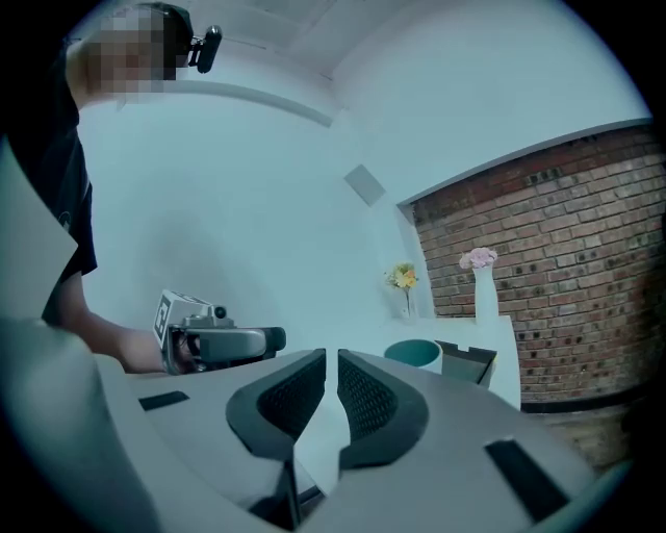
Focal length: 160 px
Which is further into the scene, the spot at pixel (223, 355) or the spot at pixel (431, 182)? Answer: The spot at pixel (431, 182).
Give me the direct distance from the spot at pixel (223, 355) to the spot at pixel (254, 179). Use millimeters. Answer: 632 mm.
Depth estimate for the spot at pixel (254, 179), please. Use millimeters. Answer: 535 mm.
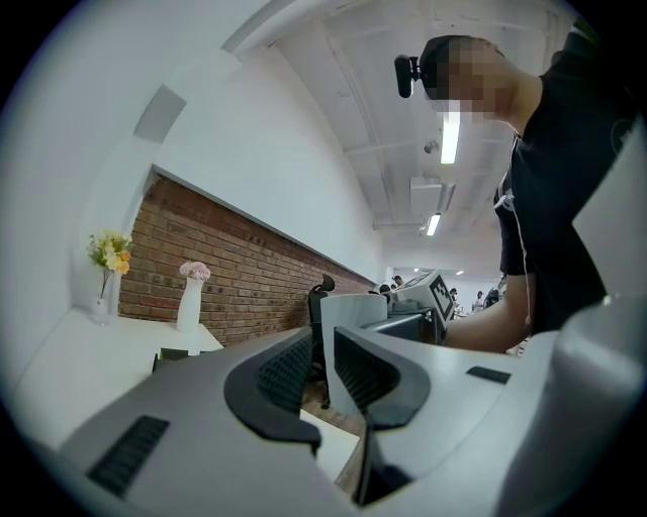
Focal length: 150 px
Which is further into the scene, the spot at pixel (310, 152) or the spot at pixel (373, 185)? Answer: The spot at pixel (373, 185).
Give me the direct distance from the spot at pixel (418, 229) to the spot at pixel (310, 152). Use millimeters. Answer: 3151 mm.
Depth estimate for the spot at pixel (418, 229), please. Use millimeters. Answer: 3341 mm.
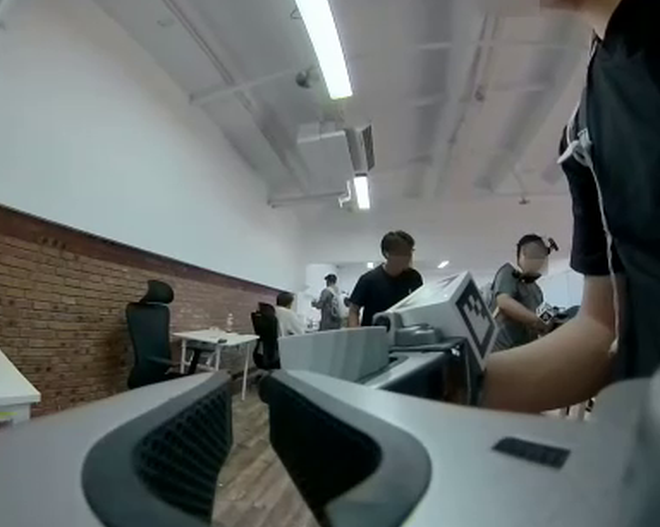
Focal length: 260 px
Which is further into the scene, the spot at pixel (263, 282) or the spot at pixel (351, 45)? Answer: The spot at pixel (263, 282).
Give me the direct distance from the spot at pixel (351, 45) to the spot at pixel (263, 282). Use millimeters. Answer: 3204 mm.
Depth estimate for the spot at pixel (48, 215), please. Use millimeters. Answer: 867 mm.
